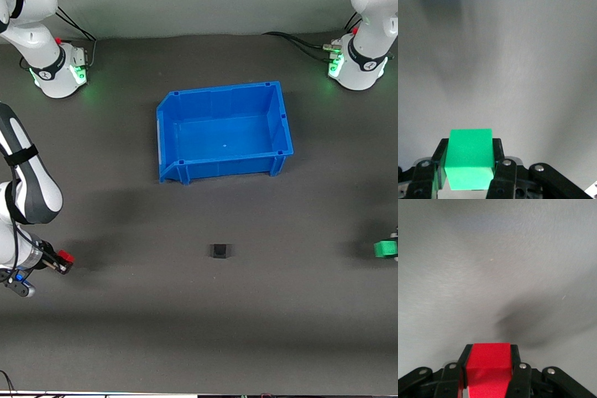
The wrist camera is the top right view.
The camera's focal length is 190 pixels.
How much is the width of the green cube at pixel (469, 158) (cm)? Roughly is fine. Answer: 3 cm
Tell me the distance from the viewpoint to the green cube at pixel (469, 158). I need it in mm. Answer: 132 mm
